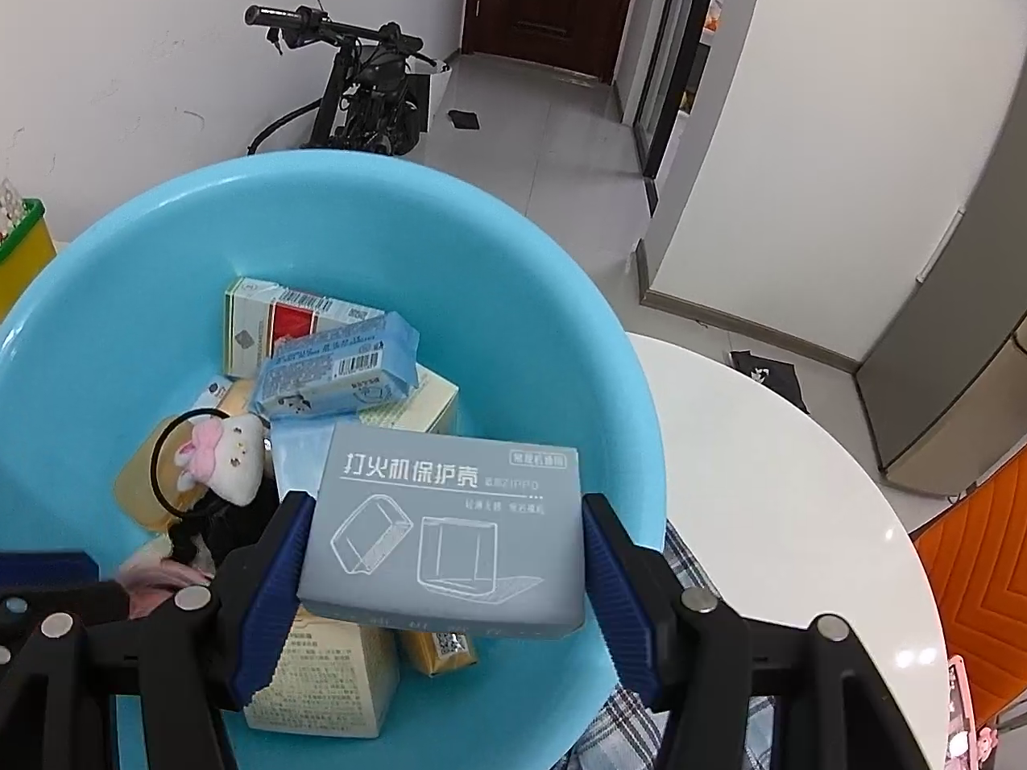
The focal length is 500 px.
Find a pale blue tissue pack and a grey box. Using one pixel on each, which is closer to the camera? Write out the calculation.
Pale blue tissue pack: pixel (335, 370), depth ≈ 22.0 cm
Grey box: pixel (452, 527), depth ≈ 10.6 cm
Depths: 10.6 < 22.0
Closer to the camera: grey box
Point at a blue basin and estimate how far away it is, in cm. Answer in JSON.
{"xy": [41, 366], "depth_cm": 18.8}
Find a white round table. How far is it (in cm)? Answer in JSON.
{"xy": [806, 495], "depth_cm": 31.0}
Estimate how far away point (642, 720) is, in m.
0.185
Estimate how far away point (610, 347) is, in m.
0.184
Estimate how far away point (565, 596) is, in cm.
9.7
